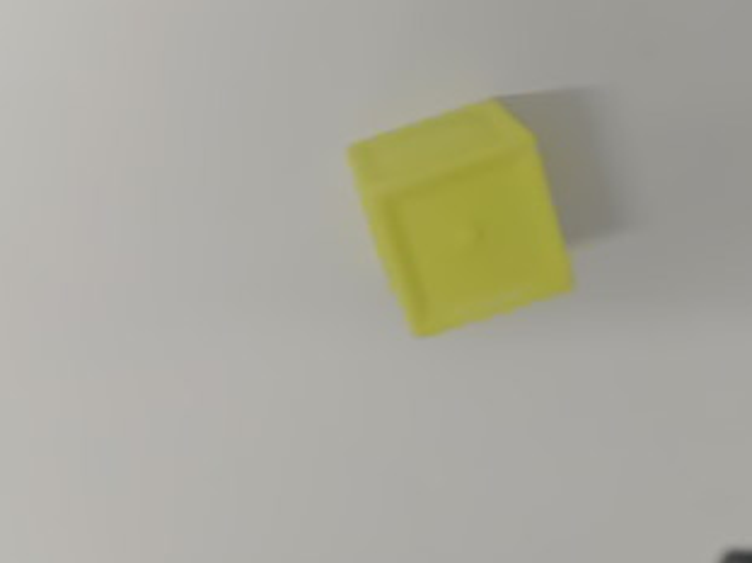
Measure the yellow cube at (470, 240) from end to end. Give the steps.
True span ≈ 7.0 cm
Edges: (431, 118), (494, 313)
Span in the image = √((494 - 431)² + (313 - 118)²) = 205 px
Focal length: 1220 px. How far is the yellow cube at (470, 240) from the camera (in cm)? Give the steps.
Depth = focal length · true span / span in the image = 1220 · 7.0 / 205 = 41.7 cm
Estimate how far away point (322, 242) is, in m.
0.440
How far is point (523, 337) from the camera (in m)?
0.451
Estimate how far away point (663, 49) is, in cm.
41.8
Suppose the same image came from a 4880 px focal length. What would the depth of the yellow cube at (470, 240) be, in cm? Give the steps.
Depth = focal length · true span / span in the image = 4880 · 7.0 / 205 = 166.6 cm
